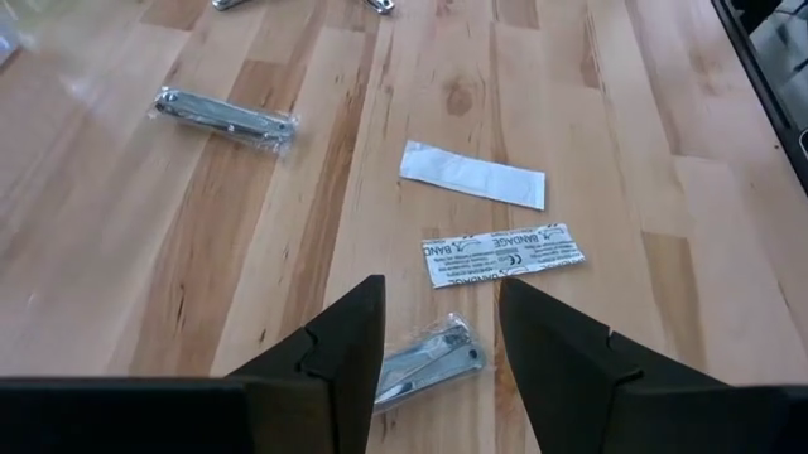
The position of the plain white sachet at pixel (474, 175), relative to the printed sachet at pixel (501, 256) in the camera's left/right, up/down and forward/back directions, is 1.1 centimeters to the left, 4.9 centimeters up and 2.7 centimeters forward.
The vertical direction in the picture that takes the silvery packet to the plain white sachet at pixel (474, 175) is up.
